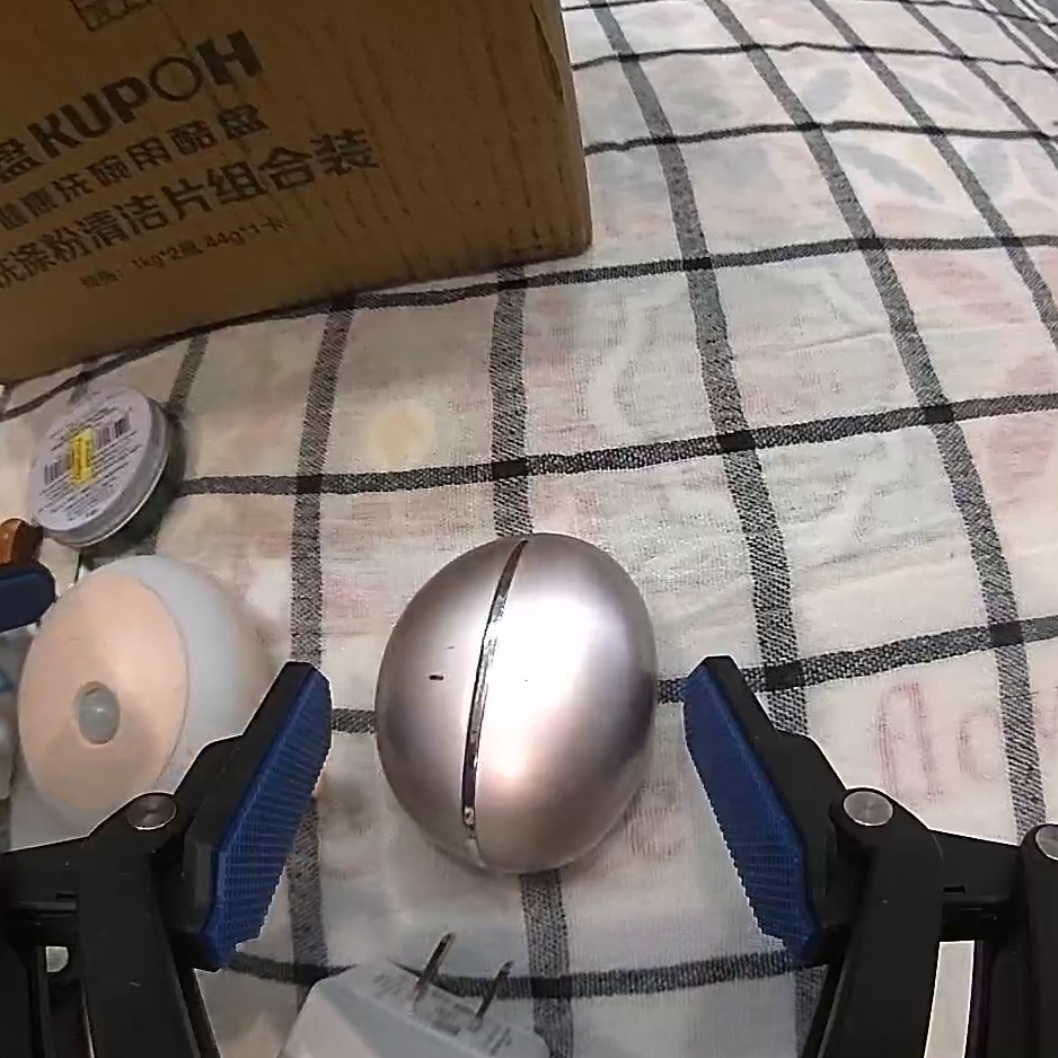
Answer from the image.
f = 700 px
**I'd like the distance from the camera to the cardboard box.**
11.8 cm

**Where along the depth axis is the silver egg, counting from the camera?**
11.1 cm

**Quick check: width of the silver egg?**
5.0 cm

